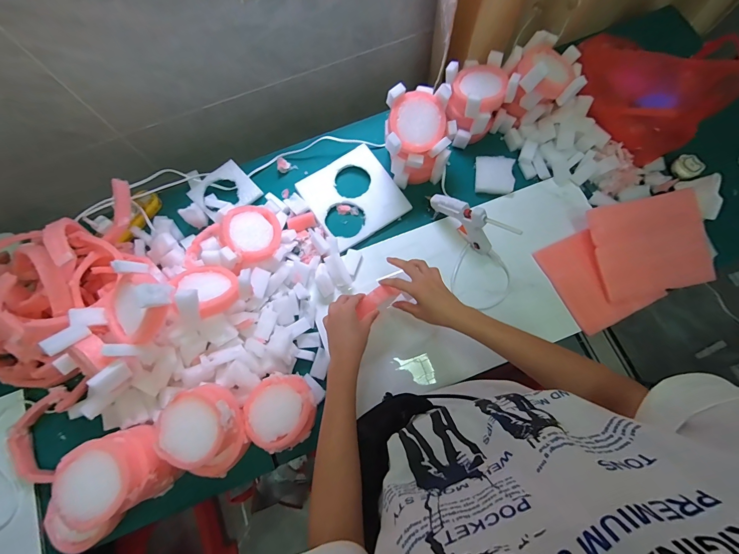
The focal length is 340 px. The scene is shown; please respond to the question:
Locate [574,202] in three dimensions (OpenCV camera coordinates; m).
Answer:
(0.419, -0.153, 0.686)

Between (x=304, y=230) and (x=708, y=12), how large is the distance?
106.2 centimetres

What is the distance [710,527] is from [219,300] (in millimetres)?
540

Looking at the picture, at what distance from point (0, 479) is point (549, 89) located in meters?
1.168

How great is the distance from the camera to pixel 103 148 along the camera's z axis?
73.7 centimetres

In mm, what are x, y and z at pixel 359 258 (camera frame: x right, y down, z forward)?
(-20, -36, 661)

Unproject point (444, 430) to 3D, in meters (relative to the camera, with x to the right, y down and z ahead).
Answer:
(0.082, 0.168, 0.369)

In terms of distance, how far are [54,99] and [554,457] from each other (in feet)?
3.018

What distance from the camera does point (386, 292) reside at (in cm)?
53.7

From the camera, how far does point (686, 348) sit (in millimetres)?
1289

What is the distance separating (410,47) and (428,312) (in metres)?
0.683

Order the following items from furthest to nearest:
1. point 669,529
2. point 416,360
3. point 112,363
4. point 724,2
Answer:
point 724,2
point 416,360
point 112,363
point 669,529

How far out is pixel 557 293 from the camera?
0.635 m

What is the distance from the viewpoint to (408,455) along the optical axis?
35.8cm

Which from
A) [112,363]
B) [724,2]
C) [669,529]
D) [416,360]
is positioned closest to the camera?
[669,529]

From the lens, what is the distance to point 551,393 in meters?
0.350

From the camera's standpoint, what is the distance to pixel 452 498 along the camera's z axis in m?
0.281

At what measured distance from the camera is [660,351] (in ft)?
4.321

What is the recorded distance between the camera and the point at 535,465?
26.6 centimetres

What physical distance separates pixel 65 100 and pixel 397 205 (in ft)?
2.101

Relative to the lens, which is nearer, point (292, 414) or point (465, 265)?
point (292, 414)

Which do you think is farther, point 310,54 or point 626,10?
point 626,10

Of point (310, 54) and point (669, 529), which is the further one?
point (310, 54)
